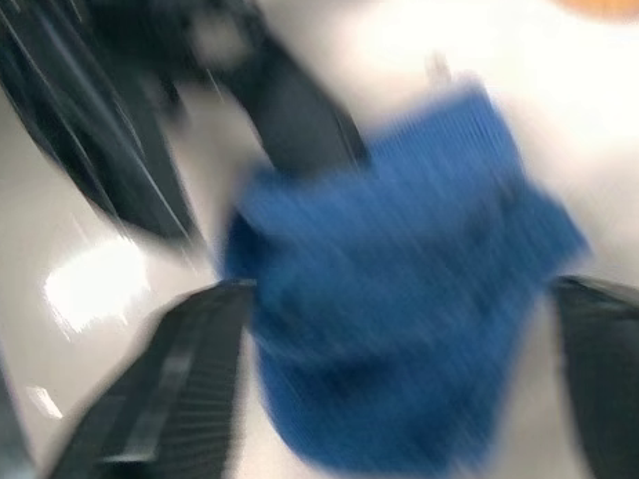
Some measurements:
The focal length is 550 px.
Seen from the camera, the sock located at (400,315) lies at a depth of 14.0 centimeters.
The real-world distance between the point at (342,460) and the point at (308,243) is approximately 5.8 centimeters.
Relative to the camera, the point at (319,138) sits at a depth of 16.8 centimeters.
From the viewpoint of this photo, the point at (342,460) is 13.4 centimeters away.
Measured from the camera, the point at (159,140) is 13.1 centimeters away.
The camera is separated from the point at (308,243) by 15.3 centimeters.
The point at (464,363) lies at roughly 13.8 centimeters from the camera.
